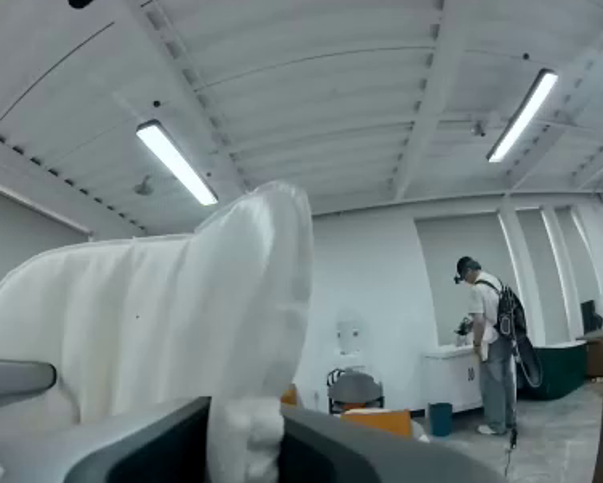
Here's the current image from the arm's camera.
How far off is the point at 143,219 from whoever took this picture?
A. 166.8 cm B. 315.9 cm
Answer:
B.
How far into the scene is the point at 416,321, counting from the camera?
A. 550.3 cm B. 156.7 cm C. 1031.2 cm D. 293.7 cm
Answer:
D.
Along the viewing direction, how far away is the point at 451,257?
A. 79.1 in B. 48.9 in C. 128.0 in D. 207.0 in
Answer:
C.
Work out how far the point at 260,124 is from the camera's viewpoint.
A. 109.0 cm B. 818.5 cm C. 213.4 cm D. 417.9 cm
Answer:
C.
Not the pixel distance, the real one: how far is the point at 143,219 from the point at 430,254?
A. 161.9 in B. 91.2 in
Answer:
A.
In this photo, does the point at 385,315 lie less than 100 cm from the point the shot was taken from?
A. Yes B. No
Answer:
B.
